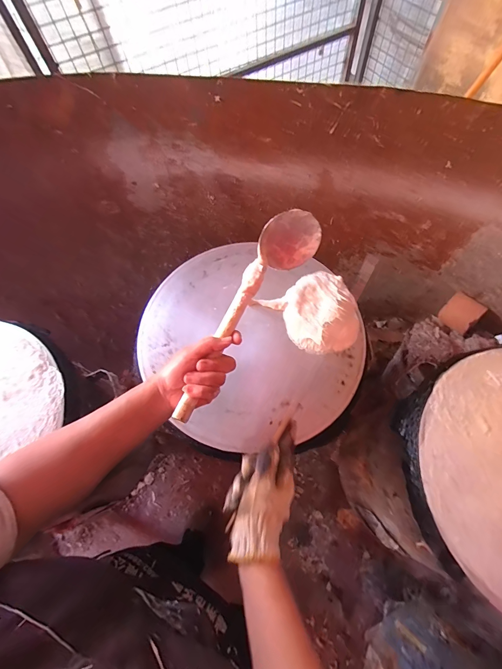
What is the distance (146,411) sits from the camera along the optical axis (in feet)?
1.24

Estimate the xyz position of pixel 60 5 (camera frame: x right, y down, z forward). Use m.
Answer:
(-0.483, -0.832, 0.784)

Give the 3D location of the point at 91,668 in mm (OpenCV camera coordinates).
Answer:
(-110, 230, 213)

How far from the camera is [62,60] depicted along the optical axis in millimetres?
856

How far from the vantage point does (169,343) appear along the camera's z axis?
0.53 m

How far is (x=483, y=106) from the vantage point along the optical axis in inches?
18.08

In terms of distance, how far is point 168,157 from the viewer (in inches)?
28.76

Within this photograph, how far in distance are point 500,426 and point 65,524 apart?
84.2 cm

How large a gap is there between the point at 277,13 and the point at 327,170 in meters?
0.80

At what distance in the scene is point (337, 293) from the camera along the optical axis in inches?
21.58

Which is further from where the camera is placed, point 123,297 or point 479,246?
point 123,297

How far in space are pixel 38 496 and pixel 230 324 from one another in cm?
28.4

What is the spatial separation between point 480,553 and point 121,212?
41.75 inches

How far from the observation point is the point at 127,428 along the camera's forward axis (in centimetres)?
36.9

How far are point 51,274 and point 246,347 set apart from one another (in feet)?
2.58

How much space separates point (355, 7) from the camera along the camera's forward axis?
1.13m

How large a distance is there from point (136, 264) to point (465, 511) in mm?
1073

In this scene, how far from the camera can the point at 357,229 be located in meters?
0.82

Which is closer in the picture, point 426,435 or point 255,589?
point 255,589

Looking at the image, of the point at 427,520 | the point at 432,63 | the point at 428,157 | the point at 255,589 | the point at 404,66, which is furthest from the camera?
the point at 404,66

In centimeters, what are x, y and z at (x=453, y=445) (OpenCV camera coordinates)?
(28.9, 15.9, 44.2)

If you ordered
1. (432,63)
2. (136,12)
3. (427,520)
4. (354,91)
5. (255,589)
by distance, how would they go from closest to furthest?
(255,589) < (427,520) < (354,91) < (136,12) < (432,63)

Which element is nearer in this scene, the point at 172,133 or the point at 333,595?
the point at 172,133
